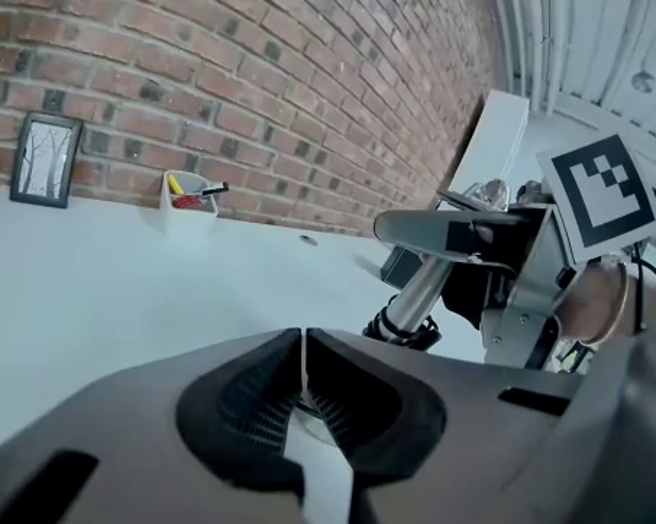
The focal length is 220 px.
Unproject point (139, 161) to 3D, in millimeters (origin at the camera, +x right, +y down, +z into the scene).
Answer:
(-354, -179, 294)

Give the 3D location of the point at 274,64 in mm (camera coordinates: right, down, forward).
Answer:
(-104, -413, 336)

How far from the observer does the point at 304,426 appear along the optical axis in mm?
193

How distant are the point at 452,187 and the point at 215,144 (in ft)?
4.466

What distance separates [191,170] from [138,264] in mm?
238

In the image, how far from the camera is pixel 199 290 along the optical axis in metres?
0.276

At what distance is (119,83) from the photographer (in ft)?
0.616

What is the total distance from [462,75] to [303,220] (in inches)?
44.74

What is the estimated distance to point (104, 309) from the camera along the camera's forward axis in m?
0.170

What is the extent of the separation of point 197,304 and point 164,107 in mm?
354

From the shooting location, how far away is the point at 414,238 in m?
0.155

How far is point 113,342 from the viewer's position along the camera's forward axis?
0.155 m

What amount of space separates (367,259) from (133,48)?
77.3 centimetres

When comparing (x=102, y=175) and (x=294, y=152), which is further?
(x=294, y=152)

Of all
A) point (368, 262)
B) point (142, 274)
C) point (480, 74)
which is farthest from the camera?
point (480, 74)

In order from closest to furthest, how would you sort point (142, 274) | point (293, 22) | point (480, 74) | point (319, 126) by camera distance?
point (142, 274)
point (293, 22)
point (319, 126)
point (480, 74)

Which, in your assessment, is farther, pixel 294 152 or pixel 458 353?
pixel 294 152

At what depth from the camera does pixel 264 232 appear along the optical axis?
1.746 feet

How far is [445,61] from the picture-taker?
66.0cm

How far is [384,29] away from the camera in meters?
0.419

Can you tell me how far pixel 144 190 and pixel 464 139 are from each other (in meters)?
1.690

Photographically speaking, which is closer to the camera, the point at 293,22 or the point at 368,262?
the point at 293,22

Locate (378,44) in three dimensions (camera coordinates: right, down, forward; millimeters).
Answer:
(169, -617, 443)
